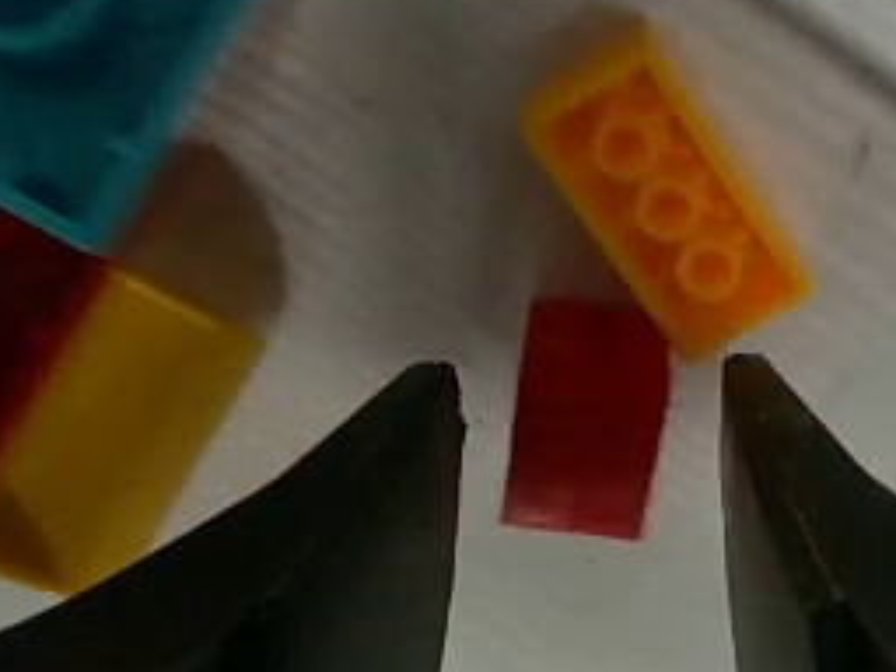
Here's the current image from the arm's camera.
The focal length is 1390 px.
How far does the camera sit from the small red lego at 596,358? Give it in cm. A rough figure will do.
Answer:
Somewhere near 15 centimetres.
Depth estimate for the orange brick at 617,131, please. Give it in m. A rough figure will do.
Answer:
Roughly 0.14 metres.
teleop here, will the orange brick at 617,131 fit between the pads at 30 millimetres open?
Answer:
Yep
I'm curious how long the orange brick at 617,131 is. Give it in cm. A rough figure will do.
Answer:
Roughly 3 centimetres.
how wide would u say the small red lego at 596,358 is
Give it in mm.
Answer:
16 millimetres
